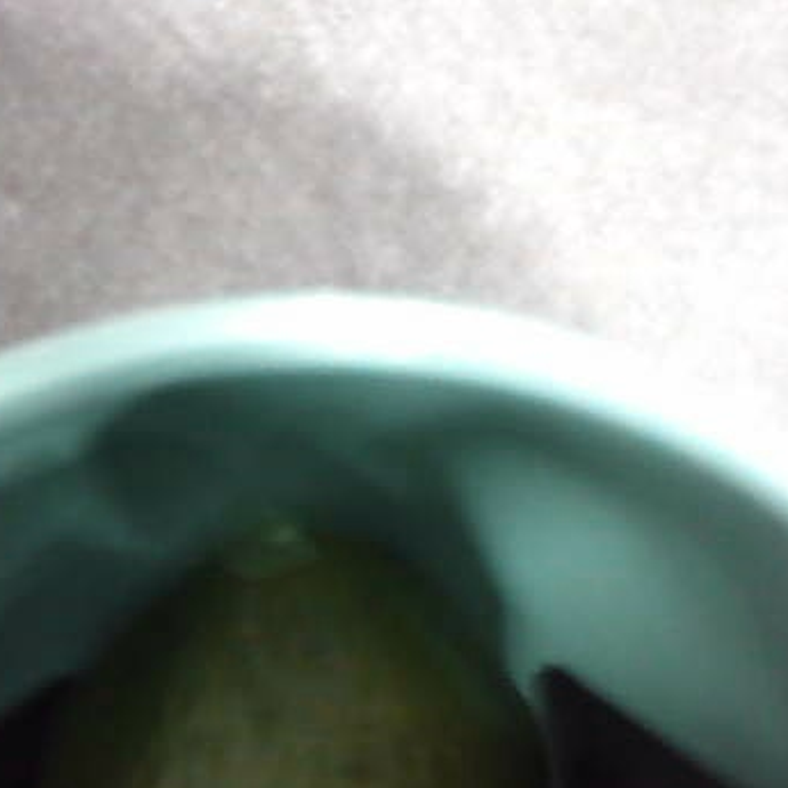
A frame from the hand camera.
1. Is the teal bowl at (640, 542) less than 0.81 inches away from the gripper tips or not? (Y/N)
N
